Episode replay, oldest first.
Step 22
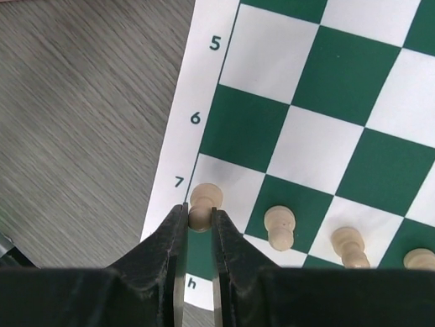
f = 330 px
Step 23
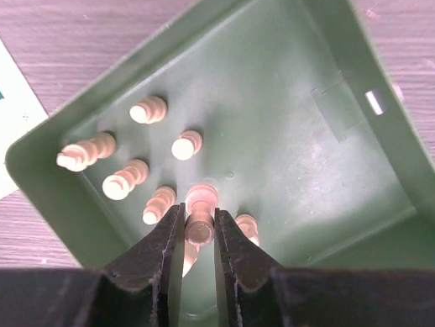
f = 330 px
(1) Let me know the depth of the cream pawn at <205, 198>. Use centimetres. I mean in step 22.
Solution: 15.9
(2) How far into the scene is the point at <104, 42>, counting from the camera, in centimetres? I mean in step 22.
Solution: 16.7
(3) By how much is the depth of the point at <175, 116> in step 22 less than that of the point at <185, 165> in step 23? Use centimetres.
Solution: 6.1
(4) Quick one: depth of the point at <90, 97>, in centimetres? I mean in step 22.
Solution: 17.6
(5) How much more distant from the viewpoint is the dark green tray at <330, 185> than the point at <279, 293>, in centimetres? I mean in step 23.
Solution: 19.4
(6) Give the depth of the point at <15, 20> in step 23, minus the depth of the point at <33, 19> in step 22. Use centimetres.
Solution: 5.0
